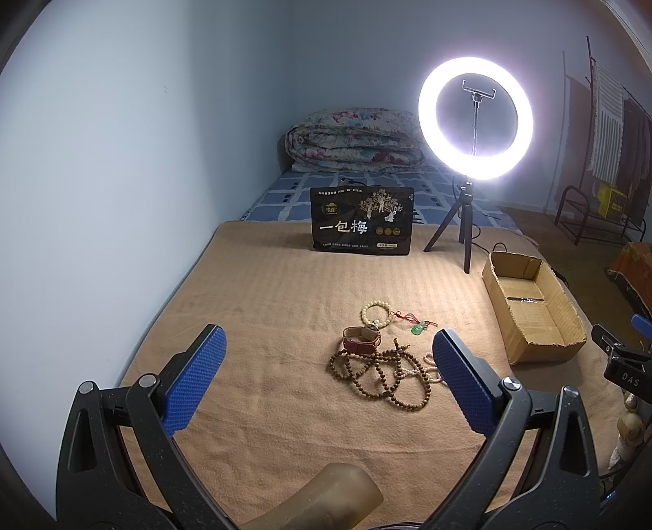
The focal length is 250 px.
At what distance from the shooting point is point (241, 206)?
84.7 cm

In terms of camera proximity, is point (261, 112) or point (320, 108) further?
point (320, 108)

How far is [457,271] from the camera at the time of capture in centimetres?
52.6

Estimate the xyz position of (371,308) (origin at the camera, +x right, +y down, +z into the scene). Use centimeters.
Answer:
(8.2, 9.4, 44.9)

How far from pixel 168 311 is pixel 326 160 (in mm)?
1023

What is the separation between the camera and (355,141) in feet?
3.76

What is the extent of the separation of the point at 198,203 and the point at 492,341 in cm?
73.0

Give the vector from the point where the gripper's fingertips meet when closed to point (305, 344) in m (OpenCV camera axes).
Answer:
(-0.034, 0.105, 0.256)

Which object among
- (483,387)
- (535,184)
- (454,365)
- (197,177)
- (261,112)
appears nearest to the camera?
(483,387)

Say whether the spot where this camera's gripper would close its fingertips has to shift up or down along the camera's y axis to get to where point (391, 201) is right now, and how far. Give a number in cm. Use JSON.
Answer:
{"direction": "up", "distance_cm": 16.1}

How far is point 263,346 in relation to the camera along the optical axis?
1.251 feet

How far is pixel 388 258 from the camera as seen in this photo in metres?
0.58

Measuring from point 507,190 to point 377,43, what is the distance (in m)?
1.51

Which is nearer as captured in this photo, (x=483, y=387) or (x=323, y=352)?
(x=483, y=387)

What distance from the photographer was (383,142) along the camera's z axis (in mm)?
1130

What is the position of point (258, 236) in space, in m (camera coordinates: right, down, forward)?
(-0.186, -0.056, 0.667)

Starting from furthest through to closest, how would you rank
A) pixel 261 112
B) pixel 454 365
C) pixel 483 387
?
pixel 261 112 → pixel 454 365 → pixel 483 387

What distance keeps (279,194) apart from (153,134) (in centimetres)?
64.5

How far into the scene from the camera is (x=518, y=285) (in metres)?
0.45

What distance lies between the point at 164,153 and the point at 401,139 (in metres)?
1.05

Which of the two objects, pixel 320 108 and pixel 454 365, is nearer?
pixel 454 365

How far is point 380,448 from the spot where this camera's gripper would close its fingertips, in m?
0.24

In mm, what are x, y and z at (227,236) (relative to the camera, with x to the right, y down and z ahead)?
(-277, -58, 663)

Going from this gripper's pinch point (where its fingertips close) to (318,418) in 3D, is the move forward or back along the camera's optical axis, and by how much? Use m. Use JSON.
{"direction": "forward", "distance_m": 0.152}

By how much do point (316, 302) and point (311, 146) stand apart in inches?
37.22

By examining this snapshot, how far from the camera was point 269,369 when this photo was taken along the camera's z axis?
13.60 inches

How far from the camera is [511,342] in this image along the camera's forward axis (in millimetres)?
311
